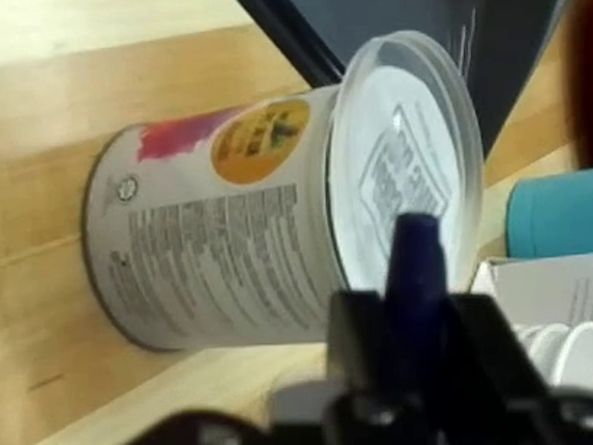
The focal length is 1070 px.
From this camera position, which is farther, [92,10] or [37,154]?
[92,10]

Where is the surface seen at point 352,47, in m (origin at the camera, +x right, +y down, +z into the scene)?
(0.023, -0.073, 0.448)

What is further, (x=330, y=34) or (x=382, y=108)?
(x=330, y=34)

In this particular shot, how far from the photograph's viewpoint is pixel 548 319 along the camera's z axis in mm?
507

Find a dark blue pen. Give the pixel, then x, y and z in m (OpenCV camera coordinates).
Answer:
[416,253], at (0.018, 0.005, 0.163)

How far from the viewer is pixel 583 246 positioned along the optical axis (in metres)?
0.553

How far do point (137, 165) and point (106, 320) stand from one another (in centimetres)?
4.9

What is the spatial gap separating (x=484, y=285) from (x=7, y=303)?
0.306 meters

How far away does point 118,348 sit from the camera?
325 millimetres

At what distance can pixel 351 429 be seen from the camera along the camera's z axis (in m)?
0.123

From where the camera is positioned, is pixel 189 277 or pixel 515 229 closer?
pixel 189 277

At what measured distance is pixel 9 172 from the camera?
0.297 meters

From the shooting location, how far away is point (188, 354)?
13.84 inches

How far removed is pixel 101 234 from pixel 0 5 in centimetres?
7.2

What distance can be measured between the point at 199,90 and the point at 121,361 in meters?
0.102

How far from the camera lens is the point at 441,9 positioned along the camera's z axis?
0.522 m

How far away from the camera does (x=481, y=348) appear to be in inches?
5.90

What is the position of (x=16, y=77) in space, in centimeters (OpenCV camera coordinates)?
(-8.1, -4.2, 30.3)
